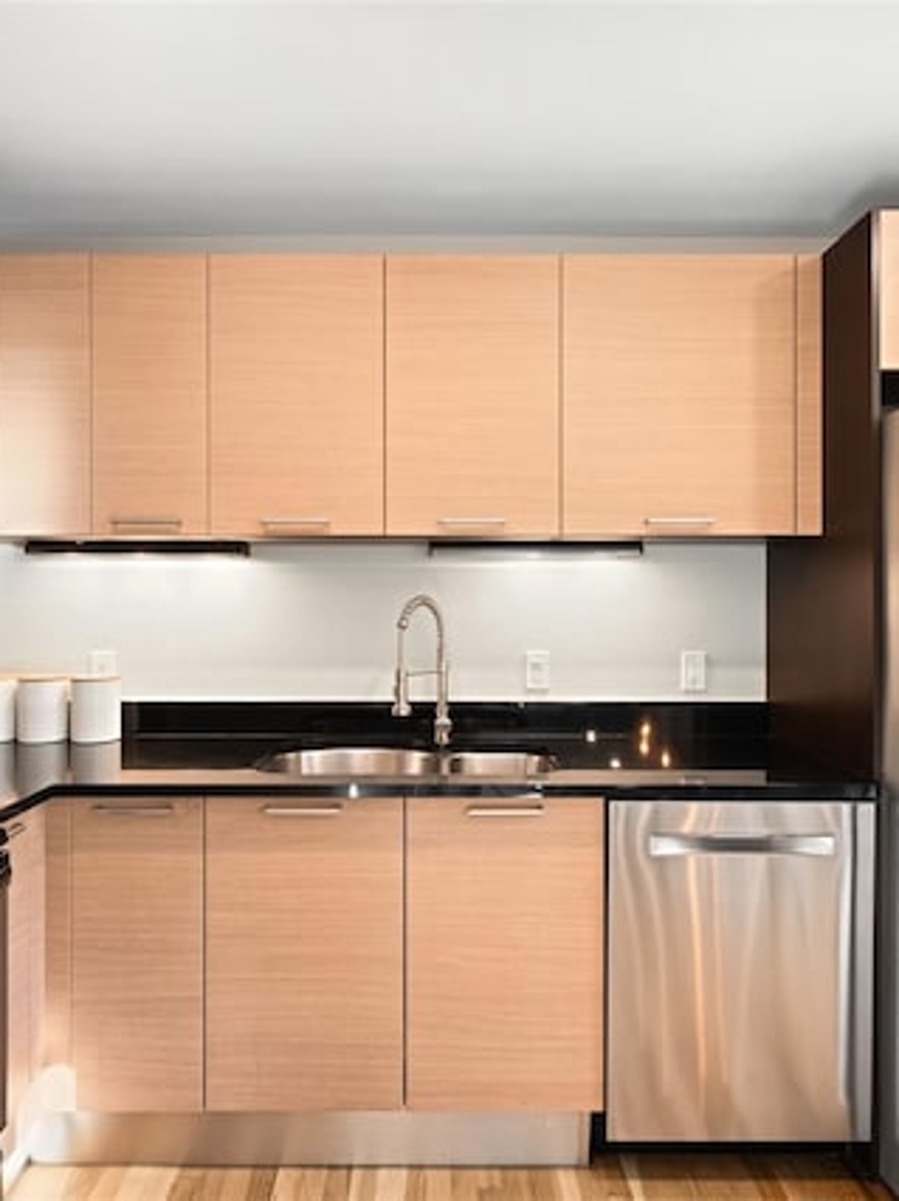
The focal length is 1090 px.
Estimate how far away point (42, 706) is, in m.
2.84
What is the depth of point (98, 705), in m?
2.87
